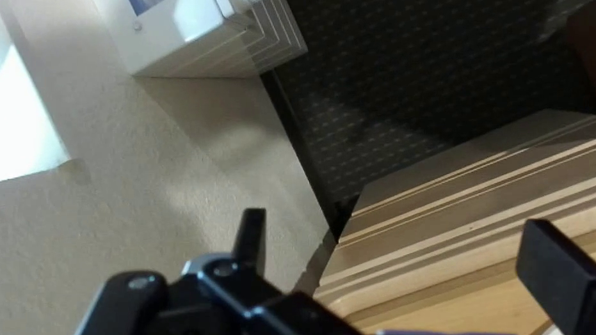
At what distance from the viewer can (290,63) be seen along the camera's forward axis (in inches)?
43.91

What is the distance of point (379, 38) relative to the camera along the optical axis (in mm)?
1054

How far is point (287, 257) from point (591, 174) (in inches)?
19.10

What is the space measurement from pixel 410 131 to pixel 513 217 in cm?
66.8

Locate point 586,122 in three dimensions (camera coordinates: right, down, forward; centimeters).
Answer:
(39.6, -6.2, 63.5)

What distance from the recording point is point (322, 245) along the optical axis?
39.10 inches

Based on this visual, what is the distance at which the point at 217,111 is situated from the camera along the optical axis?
75.9 cm

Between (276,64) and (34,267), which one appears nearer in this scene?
(34,267)

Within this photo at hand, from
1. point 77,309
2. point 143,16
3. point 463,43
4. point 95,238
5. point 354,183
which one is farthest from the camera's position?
point 354,183

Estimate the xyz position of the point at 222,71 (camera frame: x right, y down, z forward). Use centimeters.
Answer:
(-12.3, -15.6, 77.2)

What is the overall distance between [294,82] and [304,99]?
0.05m

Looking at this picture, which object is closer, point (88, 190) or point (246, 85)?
point (88, 190)

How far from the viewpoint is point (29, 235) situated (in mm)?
340

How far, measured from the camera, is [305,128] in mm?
1131

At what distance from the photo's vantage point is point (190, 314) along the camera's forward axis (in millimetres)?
110

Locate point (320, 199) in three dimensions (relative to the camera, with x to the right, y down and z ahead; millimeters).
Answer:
(54, 78, 1120)

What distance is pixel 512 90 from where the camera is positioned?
100.2 cm

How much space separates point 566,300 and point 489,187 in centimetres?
44.0

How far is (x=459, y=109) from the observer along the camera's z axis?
1.03 meters

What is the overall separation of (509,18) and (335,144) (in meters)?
0.46

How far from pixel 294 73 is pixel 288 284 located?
0.55 metres

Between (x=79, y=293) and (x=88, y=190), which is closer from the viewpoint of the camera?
(x=79, y=293)

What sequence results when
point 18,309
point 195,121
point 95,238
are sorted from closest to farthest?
1. point 18,309
2. point 95,238
3. point 195,121
